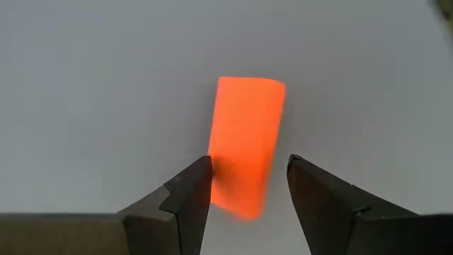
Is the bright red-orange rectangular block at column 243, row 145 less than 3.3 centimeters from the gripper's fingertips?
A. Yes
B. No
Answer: A.
